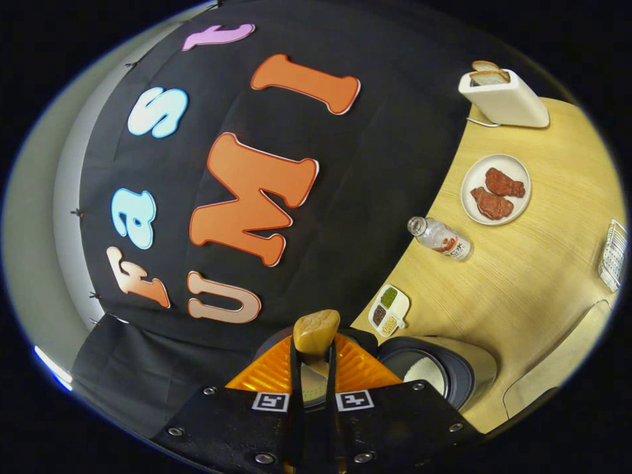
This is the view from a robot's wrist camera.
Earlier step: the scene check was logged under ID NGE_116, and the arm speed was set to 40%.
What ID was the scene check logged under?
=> The scene check was logged under ID NGE_116.
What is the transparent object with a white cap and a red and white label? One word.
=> Bottle
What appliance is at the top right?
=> A white toaster
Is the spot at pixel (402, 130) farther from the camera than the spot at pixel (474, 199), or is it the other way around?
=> The spot at pixel (402, 130) is farther.
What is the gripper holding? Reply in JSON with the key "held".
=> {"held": "light brown wooden-looking object"}
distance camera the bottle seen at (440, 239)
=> Roughly 0.378 m.
